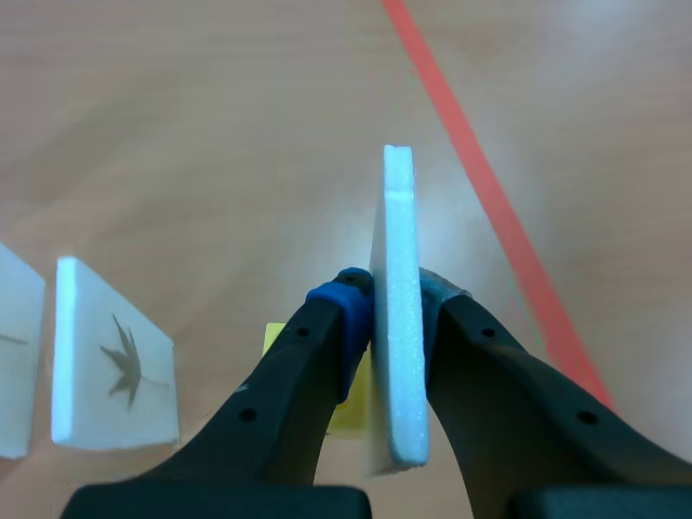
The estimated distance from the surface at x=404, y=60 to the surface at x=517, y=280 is twenty centimetres.
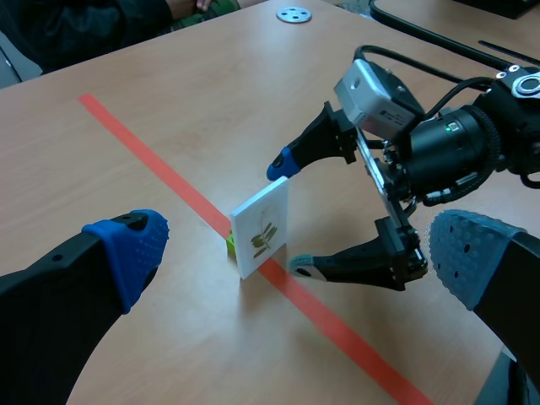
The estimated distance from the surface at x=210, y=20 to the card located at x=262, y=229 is fifty-four centimetres.
